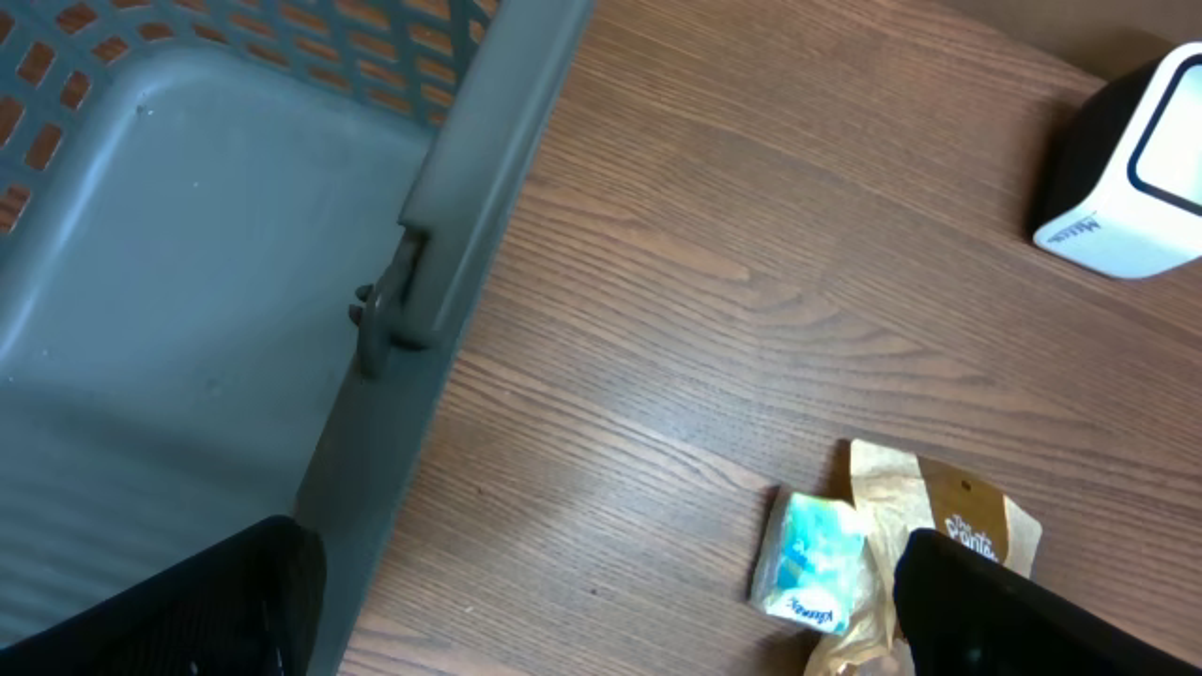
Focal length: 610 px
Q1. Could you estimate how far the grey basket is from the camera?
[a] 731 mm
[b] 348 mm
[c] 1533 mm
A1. b

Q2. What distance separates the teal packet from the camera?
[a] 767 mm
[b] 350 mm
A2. b

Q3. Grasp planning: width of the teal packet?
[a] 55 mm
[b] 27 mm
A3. a

